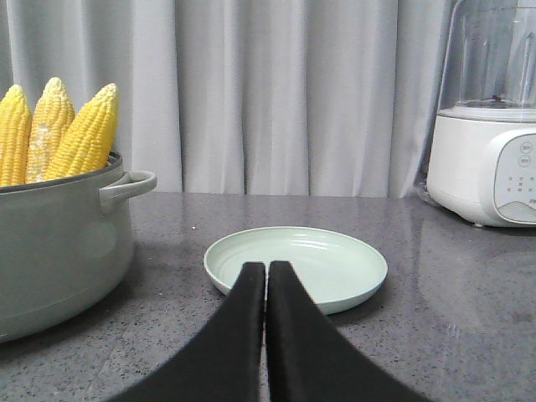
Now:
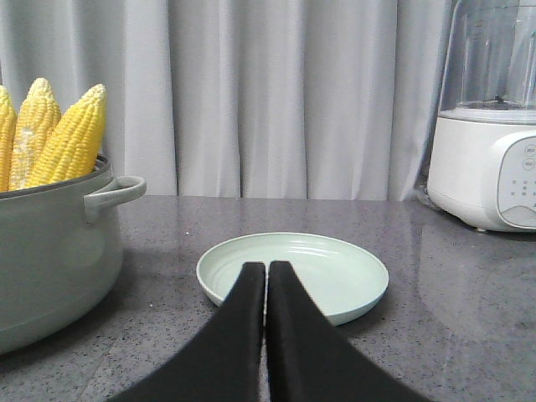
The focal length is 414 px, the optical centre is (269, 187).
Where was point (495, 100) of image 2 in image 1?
[492, 98]
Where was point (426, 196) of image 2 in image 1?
[426, 193]
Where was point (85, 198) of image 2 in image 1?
[99, 190]
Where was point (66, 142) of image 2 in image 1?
[81, 138]
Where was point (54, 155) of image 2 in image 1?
[69, 150]
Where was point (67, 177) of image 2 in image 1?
[82, 171]
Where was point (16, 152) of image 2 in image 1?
[32, 148]
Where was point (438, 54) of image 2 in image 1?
[437, 54]
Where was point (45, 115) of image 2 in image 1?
[60, 113]
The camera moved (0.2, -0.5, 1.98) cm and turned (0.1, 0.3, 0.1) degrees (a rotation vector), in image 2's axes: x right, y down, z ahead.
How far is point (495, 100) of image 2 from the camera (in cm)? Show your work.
Same point in image 1: (492, 98)
Lens distortion: small
With the camera's turn undone = (492, 98) rotated by (-0.1, -0.3, -0.1) degrees = (489, 99)
Shift in x = 489 - 495 = -6 px, too small to triangulate
Depth: about 65.3 cm
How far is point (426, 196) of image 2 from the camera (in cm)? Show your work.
Same point in image 1: (426, 193)
Lens distortion: small
With the camera's turn undone = (426, 193) rotated by (-0.1, -0.3, -0.1) degrees = (424, 193)
Shift in y = 193 - 196 = -3 px, too small to triangulate
Depth: about 75.1 cm
